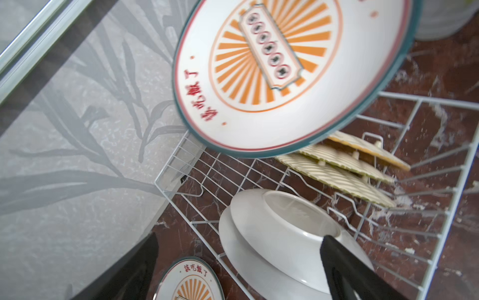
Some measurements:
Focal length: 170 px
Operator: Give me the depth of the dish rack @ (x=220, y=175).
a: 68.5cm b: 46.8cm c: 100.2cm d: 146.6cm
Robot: b: 46.8cm
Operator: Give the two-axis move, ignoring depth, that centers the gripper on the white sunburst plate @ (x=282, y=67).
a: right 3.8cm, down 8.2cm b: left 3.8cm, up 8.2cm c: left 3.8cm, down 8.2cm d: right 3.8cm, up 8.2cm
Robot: d: right 3.8cm, up 8.2cm
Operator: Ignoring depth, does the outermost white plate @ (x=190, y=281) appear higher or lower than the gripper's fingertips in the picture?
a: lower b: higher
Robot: a: lower
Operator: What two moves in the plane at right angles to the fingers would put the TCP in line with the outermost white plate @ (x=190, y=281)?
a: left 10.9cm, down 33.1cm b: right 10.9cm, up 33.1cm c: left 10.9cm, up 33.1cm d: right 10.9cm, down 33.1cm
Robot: a: left 10.9cm, down 33.1cm
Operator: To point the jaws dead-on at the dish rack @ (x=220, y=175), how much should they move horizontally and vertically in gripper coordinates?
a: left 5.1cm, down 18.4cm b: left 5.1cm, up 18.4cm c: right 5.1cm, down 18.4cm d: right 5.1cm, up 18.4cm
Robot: a: left 5.1cm, down 18.4cm
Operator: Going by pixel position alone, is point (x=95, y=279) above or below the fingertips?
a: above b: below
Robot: b: below
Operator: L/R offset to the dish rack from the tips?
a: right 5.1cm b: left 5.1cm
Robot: b: left 5.1cm
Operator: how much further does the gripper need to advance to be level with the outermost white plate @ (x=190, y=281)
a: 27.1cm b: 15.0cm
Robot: b: 15.0cm
